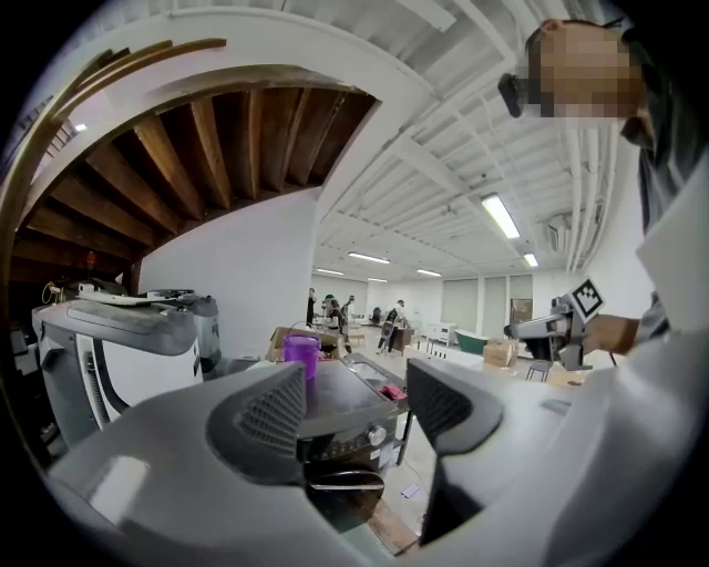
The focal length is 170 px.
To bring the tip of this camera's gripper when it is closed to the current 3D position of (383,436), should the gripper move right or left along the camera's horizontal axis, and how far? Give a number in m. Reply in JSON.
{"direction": "right", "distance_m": 0.080}

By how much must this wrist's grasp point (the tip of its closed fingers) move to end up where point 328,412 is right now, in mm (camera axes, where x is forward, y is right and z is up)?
(330, -94, -355)

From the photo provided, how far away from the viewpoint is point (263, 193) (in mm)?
1444

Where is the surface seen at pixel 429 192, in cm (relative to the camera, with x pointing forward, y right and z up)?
(181.7, 89.6, 110.3)

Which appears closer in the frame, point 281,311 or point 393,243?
point 281,311

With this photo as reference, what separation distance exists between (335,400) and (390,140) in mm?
1560

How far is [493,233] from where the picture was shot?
236.5 centimetres

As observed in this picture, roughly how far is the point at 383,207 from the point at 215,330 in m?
2.455

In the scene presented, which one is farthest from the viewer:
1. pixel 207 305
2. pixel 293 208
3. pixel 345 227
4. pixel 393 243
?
pixel 393 243

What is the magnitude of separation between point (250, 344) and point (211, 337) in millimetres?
501

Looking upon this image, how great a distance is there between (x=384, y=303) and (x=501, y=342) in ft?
12.799

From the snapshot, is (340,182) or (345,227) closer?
(340,182)

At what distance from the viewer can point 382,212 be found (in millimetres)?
2439

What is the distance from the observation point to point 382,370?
145.0 cm

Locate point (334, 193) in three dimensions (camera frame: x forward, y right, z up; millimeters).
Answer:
(1714, -245, 980)

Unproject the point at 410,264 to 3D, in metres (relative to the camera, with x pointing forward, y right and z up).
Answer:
(4.933, 1.648, 0.537)

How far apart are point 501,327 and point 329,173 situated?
5.845m

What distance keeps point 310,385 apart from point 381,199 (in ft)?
7.324

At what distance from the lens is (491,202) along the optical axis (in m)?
1.257

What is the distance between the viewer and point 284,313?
1.612 m

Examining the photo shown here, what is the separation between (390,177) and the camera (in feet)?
5.536

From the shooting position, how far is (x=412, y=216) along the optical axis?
242.3 cm

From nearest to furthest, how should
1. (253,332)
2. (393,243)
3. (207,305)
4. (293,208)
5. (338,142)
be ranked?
(207,305) → (338,142) → (253,332) → (293,208) → (393,243)

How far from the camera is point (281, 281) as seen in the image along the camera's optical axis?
5.268 feet

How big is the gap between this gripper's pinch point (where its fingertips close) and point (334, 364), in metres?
0.837

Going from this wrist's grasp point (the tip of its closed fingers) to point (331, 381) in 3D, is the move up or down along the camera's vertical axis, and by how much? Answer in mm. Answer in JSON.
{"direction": "down", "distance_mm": 378}
